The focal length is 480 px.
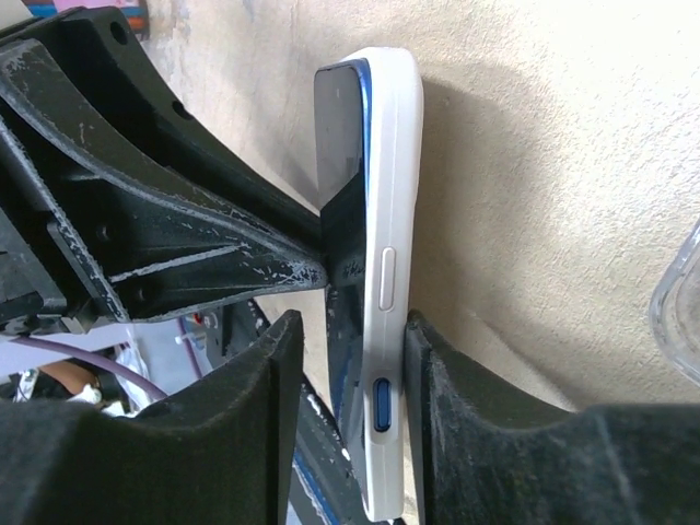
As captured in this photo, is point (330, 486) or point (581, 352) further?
point (330, 486)

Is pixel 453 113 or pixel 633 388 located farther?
pixel 453 113

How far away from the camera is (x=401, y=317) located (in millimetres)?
130

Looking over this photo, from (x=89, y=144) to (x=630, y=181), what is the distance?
147 mm

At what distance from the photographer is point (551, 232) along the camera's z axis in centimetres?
12.5

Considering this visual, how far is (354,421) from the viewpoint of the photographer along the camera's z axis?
6.08 inches

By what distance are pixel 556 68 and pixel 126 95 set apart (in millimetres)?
141

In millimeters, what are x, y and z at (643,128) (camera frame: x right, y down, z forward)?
(63, -29, 101)

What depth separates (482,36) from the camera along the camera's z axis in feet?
0.43

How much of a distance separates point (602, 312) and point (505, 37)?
0.247ft

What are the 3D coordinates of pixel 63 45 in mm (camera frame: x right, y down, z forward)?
(-97, -73, 162)

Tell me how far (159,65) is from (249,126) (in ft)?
0.60

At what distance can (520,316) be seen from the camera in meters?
0.14

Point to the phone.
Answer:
(338,164)

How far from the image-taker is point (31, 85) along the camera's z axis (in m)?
0.13

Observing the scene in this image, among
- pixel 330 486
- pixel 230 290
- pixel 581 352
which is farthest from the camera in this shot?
pixel 330 486

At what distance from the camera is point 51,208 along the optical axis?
0.15 m

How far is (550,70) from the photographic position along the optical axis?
0.380 feet
